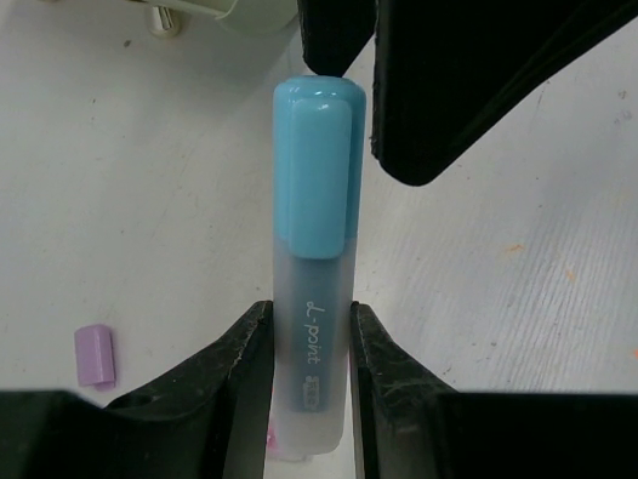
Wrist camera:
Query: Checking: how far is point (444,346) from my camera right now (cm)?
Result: Roughly 29.7 centimeters.
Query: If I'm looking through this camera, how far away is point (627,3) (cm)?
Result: Roughly 7.6 centimeters.
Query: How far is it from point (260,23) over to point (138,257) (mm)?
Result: Roughly 183 millimeters.
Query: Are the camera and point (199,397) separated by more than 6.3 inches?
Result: No.
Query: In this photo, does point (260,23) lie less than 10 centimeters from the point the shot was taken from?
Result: No.
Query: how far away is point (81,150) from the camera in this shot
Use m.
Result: Roughly 0.384 meters.
